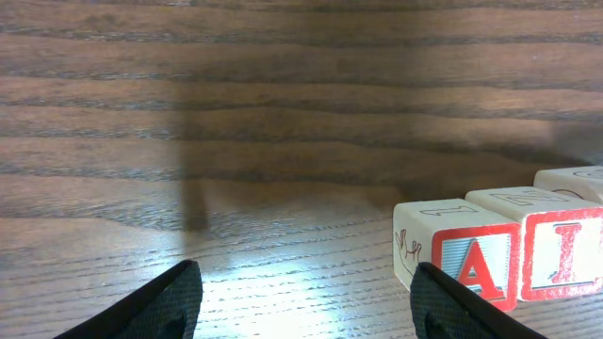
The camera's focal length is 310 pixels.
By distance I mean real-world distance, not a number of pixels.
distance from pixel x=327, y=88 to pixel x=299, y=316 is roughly 90 mm
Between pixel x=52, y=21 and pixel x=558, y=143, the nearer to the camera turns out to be pixel x=52, y=21.
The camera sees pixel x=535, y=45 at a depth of 116 mm.
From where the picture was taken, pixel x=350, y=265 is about 122 mm away.
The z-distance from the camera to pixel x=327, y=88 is 110 mm.
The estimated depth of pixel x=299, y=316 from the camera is 123 mm.
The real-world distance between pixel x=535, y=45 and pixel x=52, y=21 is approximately 171 mm.
